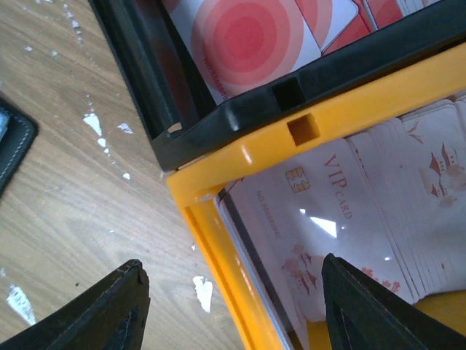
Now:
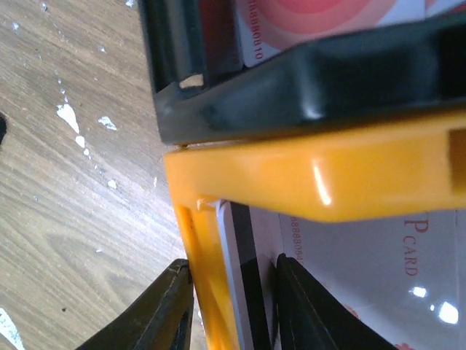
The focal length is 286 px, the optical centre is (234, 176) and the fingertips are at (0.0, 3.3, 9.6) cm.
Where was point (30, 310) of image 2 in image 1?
[45, 286]
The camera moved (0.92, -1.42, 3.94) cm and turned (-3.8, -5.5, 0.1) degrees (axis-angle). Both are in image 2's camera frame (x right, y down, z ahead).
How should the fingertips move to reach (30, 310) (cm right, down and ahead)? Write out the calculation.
Match in image 1: (45, 286)
Lens distortion: small
Without the rotation = (45, 286) rotated by (3.8, 5.5, -0.1) degrees = (86, 260)
Shift in x = 86 - 30 = 56 px
Pixels from centre = 86 - 234 = -148 px
Depth = (focal length * move right - pixels from centre * move ahead) / shift = (286 * 0.92 - (-148) * 3.94) / 56 = (263.12 - (-583.12)) / 56 = 846.24 / 56 = 15.1 cm
Right of the camera ≈ -10.9 cm
Down from the camera ≈ 7.2 cm
Offset = (right, down, depth) - fingertips = (-10.9, 7.2, 15.1) - (0.0, 3.3, 9.6) = (-10.9, 3.9, 5.5) cm
Between the fingers? no
